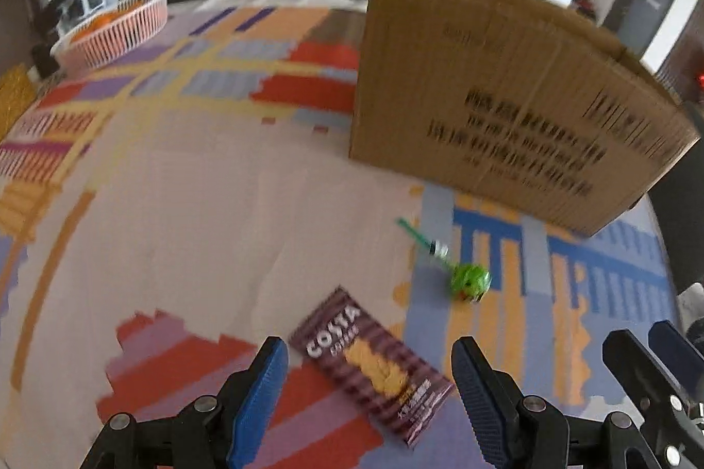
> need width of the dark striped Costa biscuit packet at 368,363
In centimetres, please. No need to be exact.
Somewhere near 4 centimetres.
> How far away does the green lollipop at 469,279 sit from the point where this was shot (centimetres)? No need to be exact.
Roughly 18 centimetres.
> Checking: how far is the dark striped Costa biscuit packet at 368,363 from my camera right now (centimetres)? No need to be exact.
The camera is 17 centimetres from the dark striped Costa biscuit packet at 368,363.
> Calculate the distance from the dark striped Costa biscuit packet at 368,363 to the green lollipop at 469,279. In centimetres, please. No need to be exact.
Close to 8 centimetres.
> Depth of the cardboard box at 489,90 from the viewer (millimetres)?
Depth: 154 millimetres.
